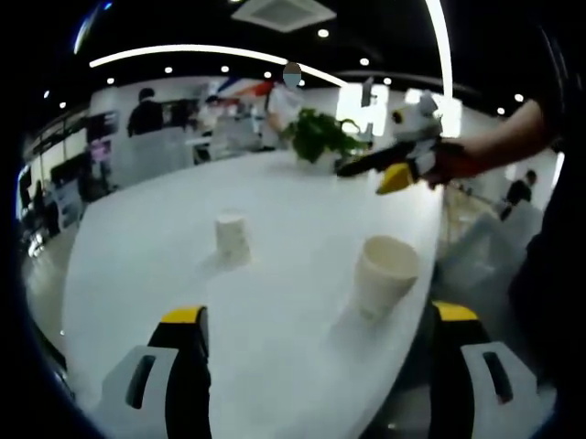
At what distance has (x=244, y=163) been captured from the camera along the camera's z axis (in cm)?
99.8

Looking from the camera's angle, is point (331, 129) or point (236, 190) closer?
point (236, 190)

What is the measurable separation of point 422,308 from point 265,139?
1.60 meters

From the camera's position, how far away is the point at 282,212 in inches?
19.93

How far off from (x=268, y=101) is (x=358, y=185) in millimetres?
1051

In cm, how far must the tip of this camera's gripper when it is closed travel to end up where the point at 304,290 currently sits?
16.9

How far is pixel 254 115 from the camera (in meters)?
4.26

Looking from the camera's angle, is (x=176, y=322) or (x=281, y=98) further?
(x=281, y=98)

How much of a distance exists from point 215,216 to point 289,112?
1.15m

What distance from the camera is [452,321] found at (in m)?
0.07

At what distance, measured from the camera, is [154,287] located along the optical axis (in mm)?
233

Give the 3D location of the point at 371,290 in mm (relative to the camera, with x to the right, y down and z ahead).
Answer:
(63, 71, 197)

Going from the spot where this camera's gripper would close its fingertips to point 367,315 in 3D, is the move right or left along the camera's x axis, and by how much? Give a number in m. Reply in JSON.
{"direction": "right", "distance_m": 0.072}

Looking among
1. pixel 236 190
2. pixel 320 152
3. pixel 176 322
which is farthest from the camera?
pixel 320 152

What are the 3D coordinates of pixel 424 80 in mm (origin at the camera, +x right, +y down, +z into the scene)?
(2605, -3407, 3059)

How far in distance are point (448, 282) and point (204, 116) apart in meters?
5.21

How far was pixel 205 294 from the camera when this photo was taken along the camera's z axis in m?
0.25

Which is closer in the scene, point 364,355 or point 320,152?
point 364,355

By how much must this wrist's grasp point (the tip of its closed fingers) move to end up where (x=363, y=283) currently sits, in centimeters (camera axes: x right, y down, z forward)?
(5.7, 1.4, 7.9)

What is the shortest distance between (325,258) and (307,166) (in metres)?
0.71

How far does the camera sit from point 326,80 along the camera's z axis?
4.67 m

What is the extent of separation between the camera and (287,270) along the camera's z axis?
321 millimetres

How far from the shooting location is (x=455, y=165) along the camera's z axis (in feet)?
0.76

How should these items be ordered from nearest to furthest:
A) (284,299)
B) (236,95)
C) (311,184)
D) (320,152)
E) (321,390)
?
(321,390)
(284,299)
(311,184)
(320,152)
(236,95)

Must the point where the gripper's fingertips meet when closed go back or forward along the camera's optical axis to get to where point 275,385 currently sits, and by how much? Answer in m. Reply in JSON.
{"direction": "forward", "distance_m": 0.029}

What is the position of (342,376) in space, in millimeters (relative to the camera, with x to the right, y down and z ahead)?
(33, 170, 169)

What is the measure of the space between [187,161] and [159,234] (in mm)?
774
